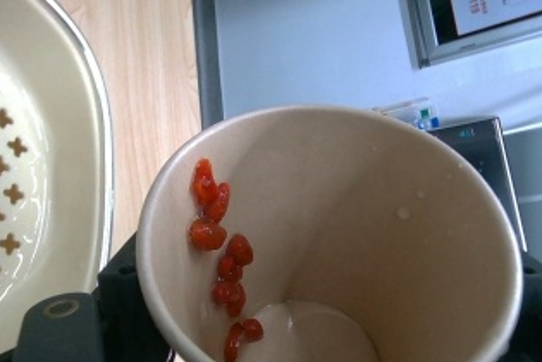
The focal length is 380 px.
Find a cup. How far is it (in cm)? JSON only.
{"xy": [382, 280], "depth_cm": 11.7}
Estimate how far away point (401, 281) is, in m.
0.10
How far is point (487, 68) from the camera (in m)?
1.29
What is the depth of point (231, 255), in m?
0.11
